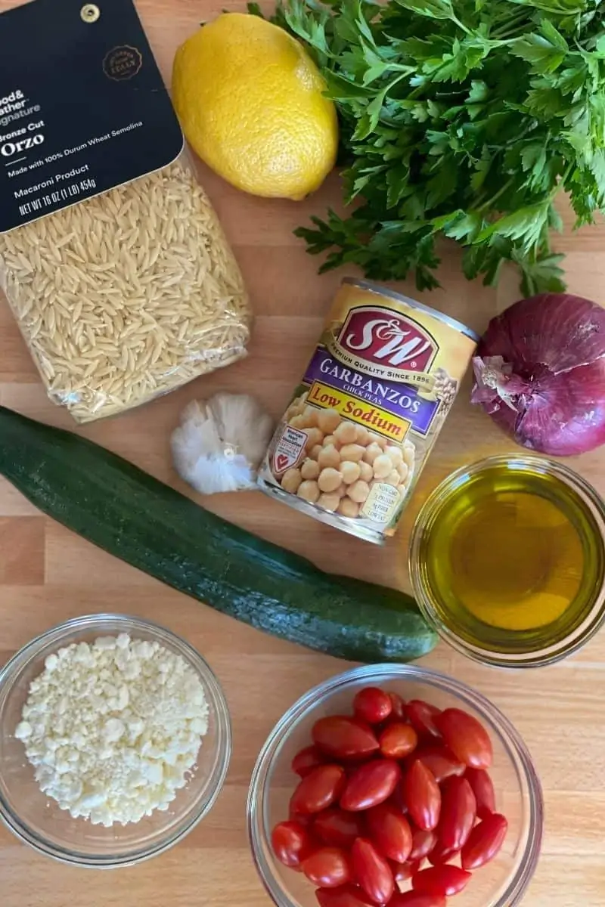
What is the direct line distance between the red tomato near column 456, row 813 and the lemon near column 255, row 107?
Approx. 0.350 m.
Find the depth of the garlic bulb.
Approx. 0.691 m.
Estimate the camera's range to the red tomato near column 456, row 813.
Approx. 0.641 m.
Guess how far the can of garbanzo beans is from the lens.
Approx. 0.644 m.
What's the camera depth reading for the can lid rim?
Approx. 0.634 m.
